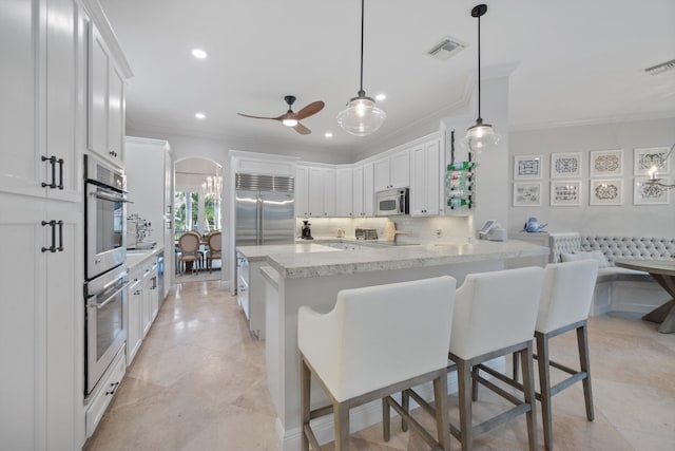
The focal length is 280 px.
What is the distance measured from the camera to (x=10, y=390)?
101 centimetres

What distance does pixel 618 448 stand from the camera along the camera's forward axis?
1.56 metres

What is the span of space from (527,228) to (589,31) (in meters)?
2.61

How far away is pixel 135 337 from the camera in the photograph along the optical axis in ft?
8.06

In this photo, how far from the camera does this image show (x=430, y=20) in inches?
92.5

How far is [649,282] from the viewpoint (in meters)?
3.75

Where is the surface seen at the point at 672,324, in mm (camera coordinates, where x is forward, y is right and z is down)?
(3178, 3848, 1139)

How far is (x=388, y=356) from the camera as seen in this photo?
3.58ft

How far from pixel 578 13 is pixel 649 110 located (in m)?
3.38

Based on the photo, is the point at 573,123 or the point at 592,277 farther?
the point at 573,123

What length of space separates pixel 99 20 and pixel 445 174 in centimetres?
355

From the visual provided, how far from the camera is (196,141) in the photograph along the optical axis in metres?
5.28

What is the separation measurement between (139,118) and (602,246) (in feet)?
25.7

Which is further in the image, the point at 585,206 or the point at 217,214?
the point at 217,214

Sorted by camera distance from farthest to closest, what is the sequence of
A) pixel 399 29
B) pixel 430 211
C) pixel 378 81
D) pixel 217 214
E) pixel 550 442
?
pixel 217 214 → pixel 430 211 → pixel 378 81 → pixel 399 29 → pixel 550 442

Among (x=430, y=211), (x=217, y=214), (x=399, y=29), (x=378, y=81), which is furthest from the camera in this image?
(x=217, y=214)

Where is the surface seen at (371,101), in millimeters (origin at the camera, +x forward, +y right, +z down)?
(2082, 258, -929)

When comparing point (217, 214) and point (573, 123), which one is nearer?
point (573, 123)

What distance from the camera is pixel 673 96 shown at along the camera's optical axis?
3777 mm

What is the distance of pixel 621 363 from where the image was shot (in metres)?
2.49

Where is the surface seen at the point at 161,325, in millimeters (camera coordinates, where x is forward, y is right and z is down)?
(3275, -2080, 1187)

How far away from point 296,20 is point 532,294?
2.66 metres

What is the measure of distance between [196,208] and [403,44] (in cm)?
710
